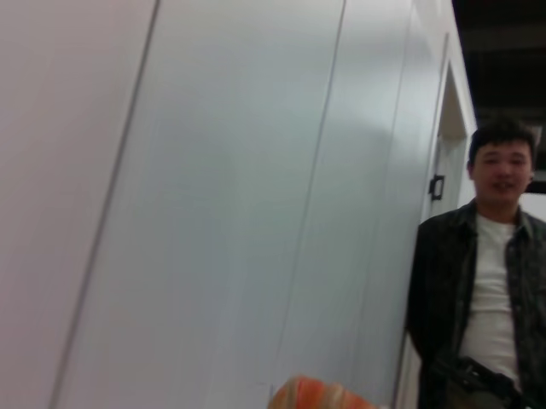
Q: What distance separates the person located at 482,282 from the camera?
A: 124.3 cm
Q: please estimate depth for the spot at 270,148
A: 62.6 cm
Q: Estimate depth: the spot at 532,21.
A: 296.0 cm
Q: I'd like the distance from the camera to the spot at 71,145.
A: 36.8 cm
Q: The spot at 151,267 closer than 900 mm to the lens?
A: yes
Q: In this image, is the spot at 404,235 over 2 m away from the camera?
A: no
